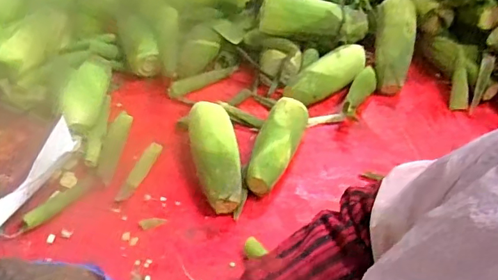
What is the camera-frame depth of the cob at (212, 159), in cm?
80.2
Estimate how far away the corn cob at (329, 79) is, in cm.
94.7
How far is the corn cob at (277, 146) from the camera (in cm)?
82.2
